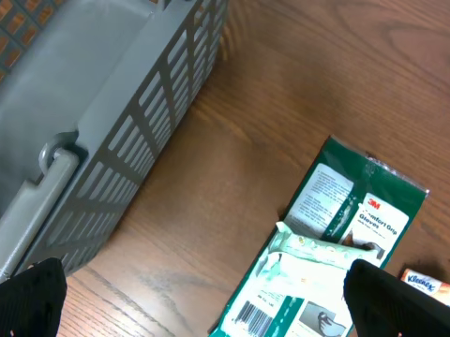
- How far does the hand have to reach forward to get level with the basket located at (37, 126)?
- about 31.3 cm
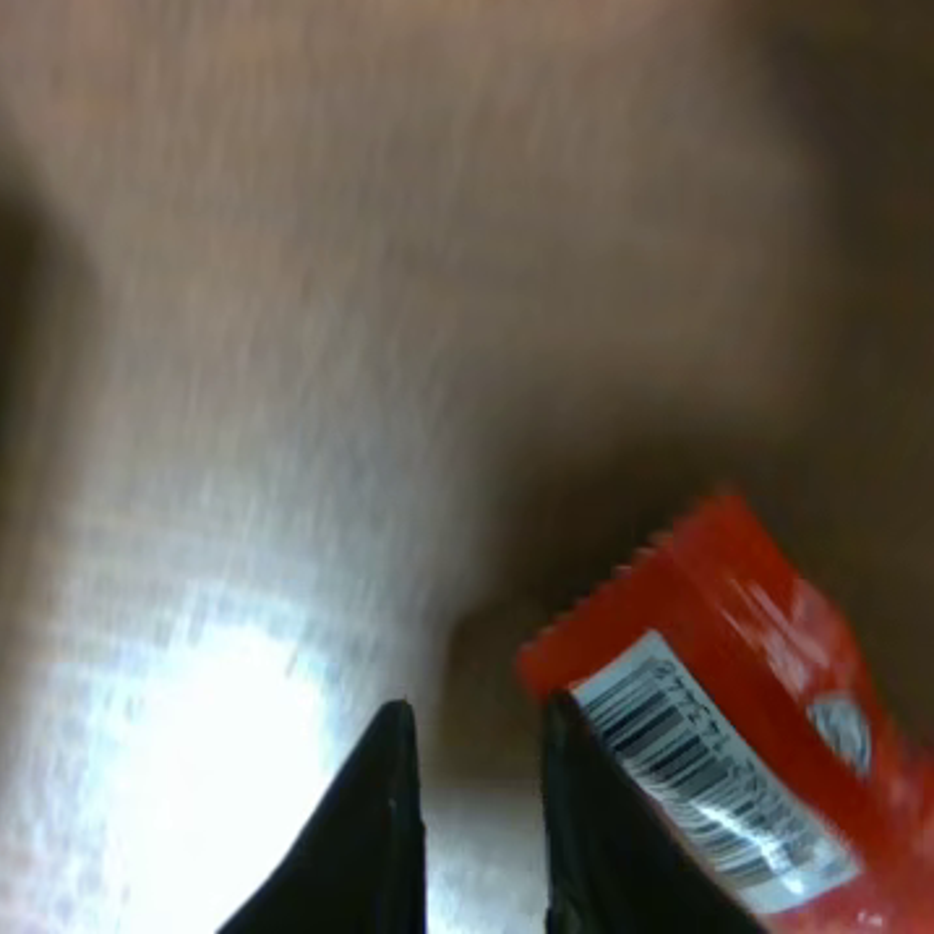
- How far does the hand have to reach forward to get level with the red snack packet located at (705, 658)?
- about 0.6 cm
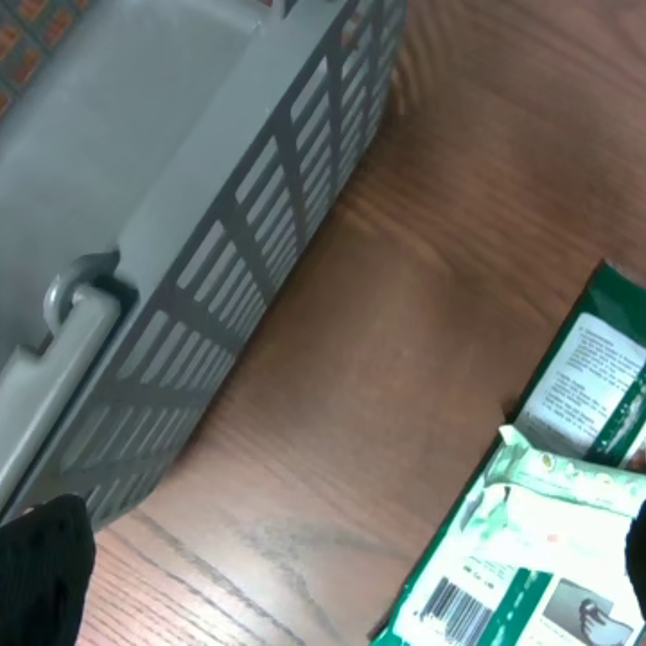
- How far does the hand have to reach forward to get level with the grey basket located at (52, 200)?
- about 33.2 cm
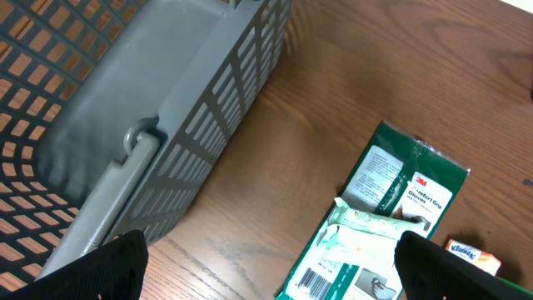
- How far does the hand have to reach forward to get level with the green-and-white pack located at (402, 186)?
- about 24.8 cm
